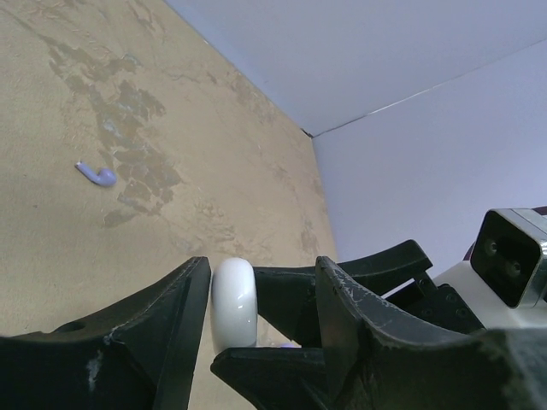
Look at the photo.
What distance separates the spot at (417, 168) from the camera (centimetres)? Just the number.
76.0
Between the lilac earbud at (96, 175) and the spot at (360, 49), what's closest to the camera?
lilac earbud at (96, 175)
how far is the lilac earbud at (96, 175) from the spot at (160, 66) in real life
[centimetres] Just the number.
19.5
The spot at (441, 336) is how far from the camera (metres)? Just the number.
0.066
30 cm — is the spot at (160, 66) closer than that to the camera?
No
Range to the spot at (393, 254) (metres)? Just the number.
0.204
